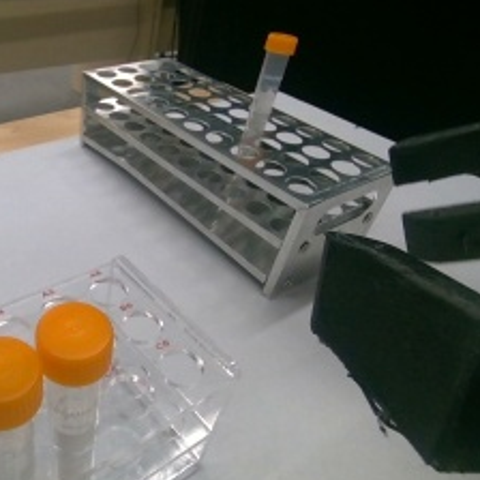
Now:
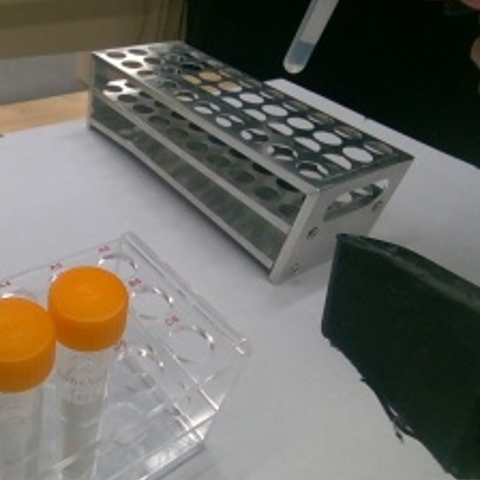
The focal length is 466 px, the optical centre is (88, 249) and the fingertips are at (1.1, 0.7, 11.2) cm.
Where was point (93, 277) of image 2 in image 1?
[78, 313]
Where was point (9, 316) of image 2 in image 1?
out of view
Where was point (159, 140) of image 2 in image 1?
[151, 157]
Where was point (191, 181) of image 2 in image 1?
[184, 196]
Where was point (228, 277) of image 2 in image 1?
[222, 292]
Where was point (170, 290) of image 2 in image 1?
[161, 313]
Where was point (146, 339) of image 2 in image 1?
[140, 361]
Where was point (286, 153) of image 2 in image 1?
[276, 167]
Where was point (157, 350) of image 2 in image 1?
[151, 371]
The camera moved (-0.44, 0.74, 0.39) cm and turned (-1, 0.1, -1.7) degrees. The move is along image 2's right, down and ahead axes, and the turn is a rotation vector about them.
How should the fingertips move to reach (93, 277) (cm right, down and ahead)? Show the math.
Match in image 1: (78, 313)
Lens distortion: small
Corrected for the turn = (78, 313) rotated by (1, -0.1, 1.7) degrees = (75, 304)
Shift in y = 304 - 277 = 27 px
Pixels from centre = 304 - 249 = 55 px
Depth = (focal length × move down - pixels from centre × move ahead) / shift = (466 × 0.74 - 55 × 0.39) / 27 = (344.84 - 21.45) / 27 = 323.39 / 27 = 12.0 cm
Right of the camera = (x - centre x) × depth / focal length = (93 - 88) × 12.0 / 466 = 0.1 cm
Down from the camera = (y - centre y) × depth / focal length = (277 - 249) × 12.0 / 466 = 0.7 cm
From the fingertips = (right, down, depth) - fingertips = (0.1, 0.7, 12.0) - (1.1, 0.7, 11.2) = (-1.0, 0.0, 0.8) cm
Between the fingers? maybe
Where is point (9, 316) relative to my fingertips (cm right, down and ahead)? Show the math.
Match in image 1: out of view, so can't triangulate
Depth by eye ≈ 10.9 cm
Right of the camera = (x - centre x) × depth / focal length = (9 - 88) × 10.9 / 466 = -1.8 cm
Down from the camera = (y - centre y) × depth / focal length = (316 - 249) × 10.9 / 466 = 1.6 cm
From the fingertips = (right, down, depth) - fingertips = (-1.8, 1.6, 10.9) - (1.1, 0.7, 11.2) = (-2.9, 0.9, -0.3) cm
Between the fingers? maybe
